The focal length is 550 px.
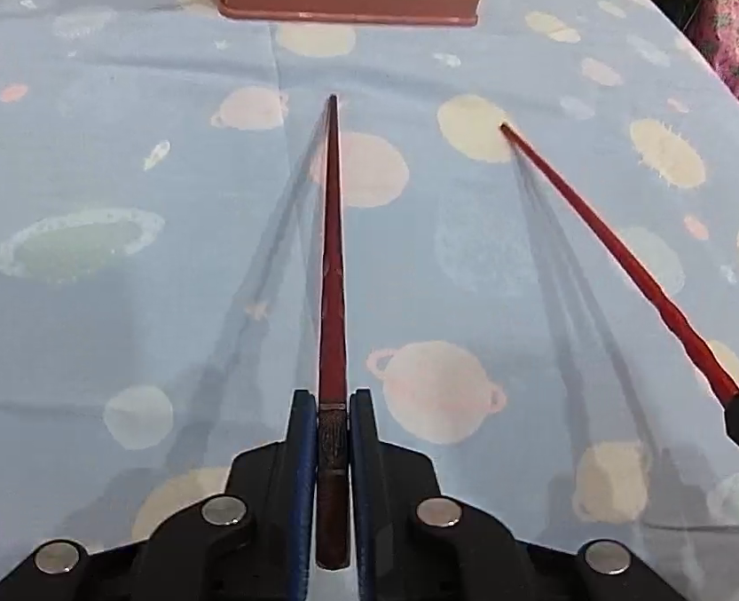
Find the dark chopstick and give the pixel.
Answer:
[333,255]

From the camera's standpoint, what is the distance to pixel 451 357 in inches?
8.24

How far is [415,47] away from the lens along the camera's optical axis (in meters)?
0.323

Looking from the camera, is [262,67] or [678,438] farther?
[262,67]

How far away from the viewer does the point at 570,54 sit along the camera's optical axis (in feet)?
1.188

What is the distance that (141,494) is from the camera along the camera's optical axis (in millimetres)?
160

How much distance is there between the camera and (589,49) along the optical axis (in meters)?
0.375

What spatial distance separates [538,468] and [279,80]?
0.766ft

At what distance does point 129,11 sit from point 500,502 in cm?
35.5

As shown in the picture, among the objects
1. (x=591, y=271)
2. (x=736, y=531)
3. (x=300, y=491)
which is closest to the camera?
(x=300, y=491)

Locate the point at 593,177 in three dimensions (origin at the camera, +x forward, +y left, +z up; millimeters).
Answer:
(284, -127, 67)

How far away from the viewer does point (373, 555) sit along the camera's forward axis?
7.5 centimetres

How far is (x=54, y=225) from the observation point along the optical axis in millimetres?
206

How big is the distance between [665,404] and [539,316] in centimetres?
7.2

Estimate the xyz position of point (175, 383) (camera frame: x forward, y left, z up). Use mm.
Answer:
(183, 68, -30)

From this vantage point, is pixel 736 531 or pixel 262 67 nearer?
pixel 736 531

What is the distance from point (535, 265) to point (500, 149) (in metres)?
0.076

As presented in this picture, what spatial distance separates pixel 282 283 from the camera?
213 millimetres
